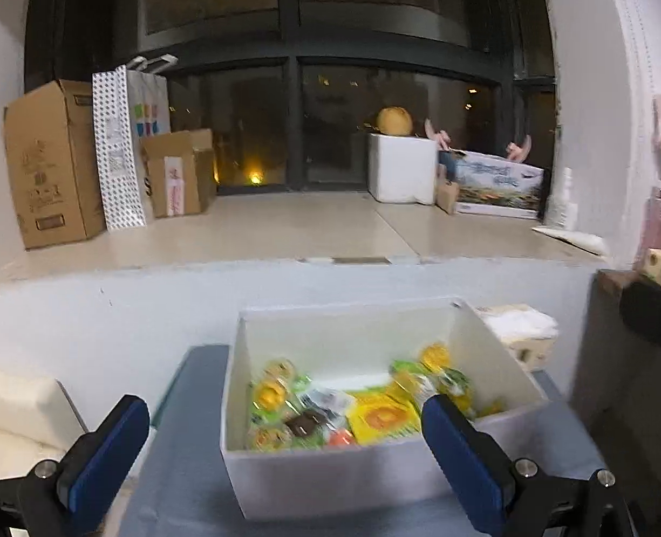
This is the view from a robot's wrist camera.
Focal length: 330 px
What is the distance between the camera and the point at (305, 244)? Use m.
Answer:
0.561 meters
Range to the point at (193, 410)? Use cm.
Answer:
36.5 centimeters
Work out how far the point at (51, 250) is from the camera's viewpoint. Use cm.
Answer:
57.2 centimeters
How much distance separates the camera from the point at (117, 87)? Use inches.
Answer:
21.4 inches
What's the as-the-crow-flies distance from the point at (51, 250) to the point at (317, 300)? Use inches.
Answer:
24.9 inches
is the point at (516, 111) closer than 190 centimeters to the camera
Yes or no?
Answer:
Yes
